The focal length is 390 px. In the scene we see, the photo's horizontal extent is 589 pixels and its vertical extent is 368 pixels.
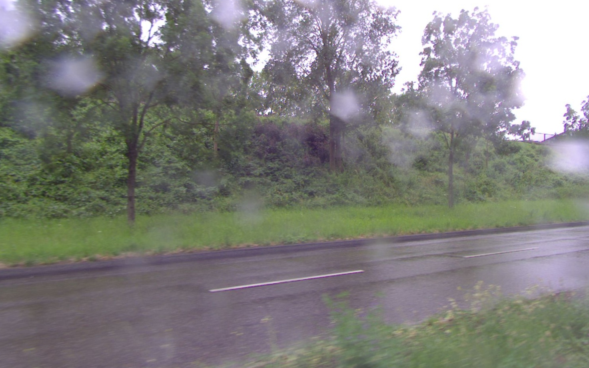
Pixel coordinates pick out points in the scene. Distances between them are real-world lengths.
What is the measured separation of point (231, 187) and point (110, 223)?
781cm

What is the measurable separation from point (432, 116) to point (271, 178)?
29.0 feet

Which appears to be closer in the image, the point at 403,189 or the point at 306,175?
the point at 306,175

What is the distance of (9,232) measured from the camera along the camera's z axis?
391 inches

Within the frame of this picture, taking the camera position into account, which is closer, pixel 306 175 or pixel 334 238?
pixel 334 238

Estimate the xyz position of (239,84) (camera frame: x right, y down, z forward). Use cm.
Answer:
(-176, -306, 1251)

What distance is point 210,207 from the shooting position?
53.8 ft

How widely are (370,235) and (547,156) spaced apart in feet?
108

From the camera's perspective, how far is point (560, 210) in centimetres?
1836

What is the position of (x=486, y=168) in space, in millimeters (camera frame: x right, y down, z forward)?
(15156, -1152, 31007)

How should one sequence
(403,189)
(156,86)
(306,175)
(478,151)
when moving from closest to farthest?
(156,86)
(306,175)
(403,189)
(478,151)

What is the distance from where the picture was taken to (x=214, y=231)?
10.5 m

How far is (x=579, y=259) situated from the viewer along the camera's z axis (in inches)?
324

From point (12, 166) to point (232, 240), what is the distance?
36.7 feet

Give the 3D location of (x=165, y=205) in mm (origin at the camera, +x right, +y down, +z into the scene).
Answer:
(-5168, 816, 15837)

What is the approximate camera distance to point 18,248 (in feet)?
26.9

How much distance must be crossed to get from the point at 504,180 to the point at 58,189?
2831 centimetres

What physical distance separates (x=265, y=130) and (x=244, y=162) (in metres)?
4.06

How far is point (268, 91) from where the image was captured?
2084cm

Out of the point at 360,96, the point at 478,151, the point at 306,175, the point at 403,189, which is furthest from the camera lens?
the point at 478,151

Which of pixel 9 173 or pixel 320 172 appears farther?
pixel 320 172

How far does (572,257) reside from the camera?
8436mm

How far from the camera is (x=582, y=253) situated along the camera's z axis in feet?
29.6
